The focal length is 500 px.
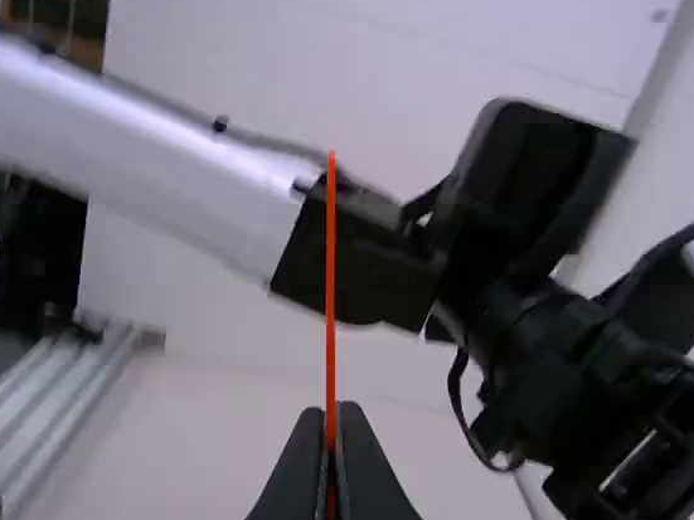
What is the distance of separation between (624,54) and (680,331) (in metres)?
0.67

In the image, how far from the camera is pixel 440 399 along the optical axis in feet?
3.04

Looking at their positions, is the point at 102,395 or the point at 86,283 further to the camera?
the point at 86,283

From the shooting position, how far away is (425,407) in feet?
3.06

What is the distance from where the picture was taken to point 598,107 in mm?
742

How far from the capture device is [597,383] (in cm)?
15.9

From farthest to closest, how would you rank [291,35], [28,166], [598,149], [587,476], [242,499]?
1. [291,35]
2. [242,499]
3. [28,166]
4. [598,149]
5. [587,476]

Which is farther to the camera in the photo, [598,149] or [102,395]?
[102,395]

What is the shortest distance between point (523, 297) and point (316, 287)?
0.308ft

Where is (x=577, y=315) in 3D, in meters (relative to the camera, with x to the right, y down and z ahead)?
(0.079, 0.019, 0.172)

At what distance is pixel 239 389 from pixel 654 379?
29.48 inches

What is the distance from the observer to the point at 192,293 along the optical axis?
2.725 feet

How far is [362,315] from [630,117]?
0.71 meters

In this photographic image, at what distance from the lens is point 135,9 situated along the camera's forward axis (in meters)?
0.67

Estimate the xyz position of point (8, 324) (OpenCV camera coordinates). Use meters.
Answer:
(-1.268, 0.241, 1.793)

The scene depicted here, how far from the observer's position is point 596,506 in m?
0.17

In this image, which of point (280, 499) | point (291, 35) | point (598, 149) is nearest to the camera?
point (280, 499)

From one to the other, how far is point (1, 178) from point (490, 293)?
28.8 cm

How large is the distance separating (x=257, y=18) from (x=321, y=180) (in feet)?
1.77

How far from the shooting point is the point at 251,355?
877 millimetres

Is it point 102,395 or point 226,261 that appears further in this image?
point 102,395

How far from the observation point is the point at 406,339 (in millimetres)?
879

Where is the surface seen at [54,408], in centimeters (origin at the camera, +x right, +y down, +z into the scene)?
(-38.3, 19.5, 63.3)
